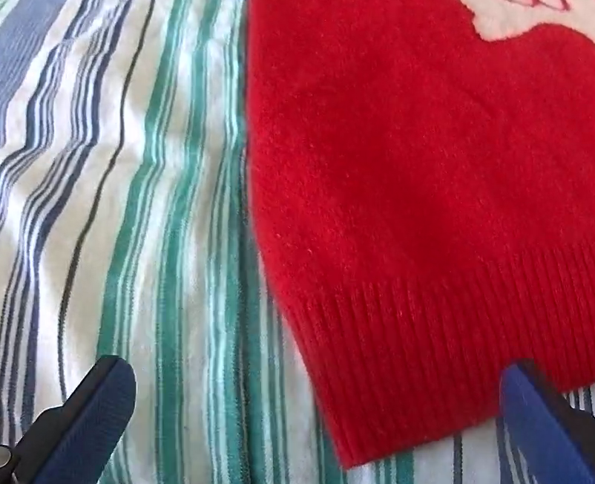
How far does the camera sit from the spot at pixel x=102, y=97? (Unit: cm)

Roughly 20 centimetres from the viewpoint.

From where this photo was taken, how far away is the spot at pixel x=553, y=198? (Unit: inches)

The camera is 6 inches from the spot at pixel x=553, y=198.

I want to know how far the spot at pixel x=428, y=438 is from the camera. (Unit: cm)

Roughly 12 centimetres.

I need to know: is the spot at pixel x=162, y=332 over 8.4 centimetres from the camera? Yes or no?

yes

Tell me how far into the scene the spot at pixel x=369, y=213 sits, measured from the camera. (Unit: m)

It's 0.15 metres away.

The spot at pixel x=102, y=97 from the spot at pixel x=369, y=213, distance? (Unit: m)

Just about 0.14 metres.

